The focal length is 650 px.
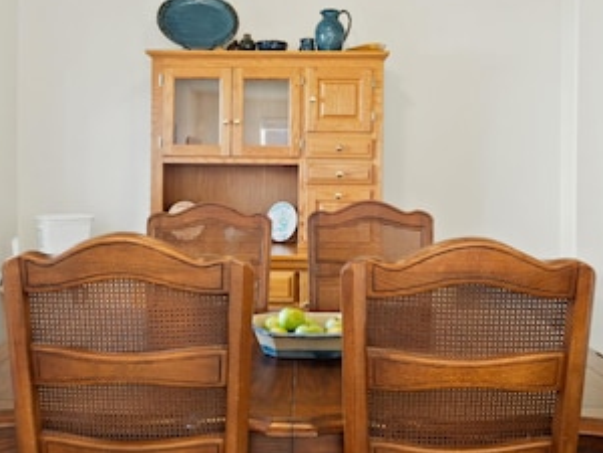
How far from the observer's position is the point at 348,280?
1.12m

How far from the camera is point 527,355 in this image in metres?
1.16

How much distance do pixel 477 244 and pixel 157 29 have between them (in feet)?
10.1

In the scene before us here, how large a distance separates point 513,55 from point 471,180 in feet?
2.48

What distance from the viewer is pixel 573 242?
3559mm

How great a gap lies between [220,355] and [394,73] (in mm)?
2902

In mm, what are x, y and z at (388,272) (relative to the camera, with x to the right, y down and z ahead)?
(146, 75, 1111)

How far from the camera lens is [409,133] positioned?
376cm

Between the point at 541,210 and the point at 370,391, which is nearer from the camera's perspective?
the point at 370,391

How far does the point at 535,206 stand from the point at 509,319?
9.22 feet

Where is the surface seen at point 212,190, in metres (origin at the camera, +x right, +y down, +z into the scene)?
(-0.50, -0.21, 3.60)

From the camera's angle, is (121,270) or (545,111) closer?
(121,270)

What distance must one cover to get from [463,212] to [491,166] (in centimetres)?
31

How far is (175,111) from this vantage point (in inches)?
131

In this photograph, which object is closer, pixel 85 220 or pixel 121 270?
pixel 121 270

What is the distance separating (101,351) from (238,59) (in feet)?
7.90

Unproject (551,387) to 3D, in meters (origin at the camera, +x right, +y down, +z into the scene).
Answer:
(0.44, 0.28, 1.18)

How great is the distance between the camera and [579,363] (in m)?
1.15

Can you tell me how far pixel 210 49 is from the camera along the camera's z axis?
3.44 meters

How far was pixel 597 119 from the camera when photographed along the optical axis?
3482mm

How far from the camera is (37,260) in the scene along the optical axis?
1090 mm
